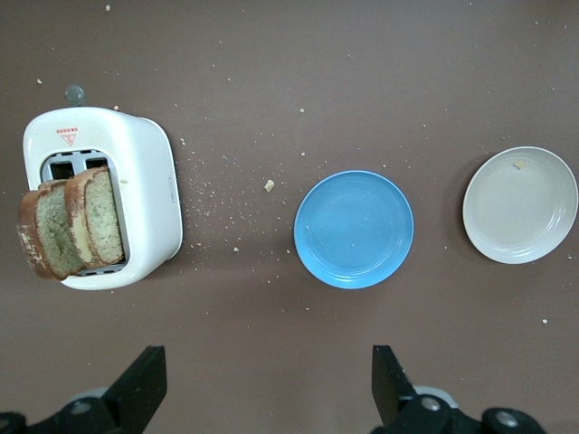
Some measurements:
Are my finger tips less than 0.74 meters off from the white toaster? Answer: Yes
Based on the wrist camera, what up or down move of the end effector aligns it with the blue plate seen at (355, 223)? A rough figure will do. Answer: Up 0.02 meters
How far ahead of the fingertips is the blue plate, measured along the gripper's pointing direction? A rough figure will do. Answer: 0.43 meters
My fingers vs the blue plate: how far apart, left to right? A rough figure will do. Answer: Right 0.11 meters
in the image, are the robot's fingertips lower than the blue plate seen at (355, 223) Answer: Yes
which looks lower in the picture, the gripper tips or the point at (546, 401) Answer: The point at (546, 401)
